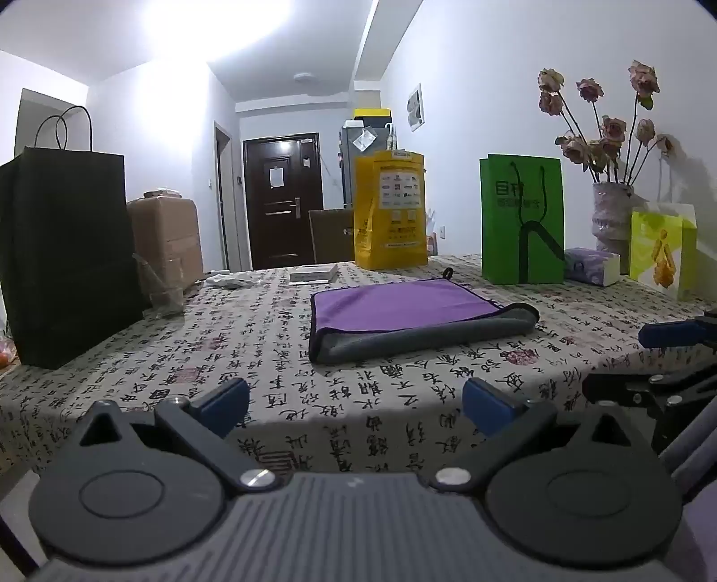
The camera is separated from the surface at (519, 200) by 24 inches.
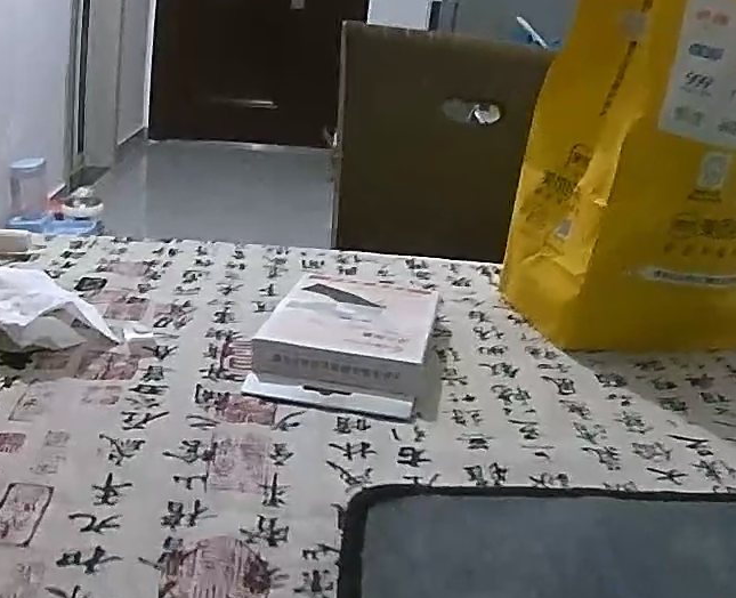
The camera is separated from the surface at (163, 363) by 19 inches.
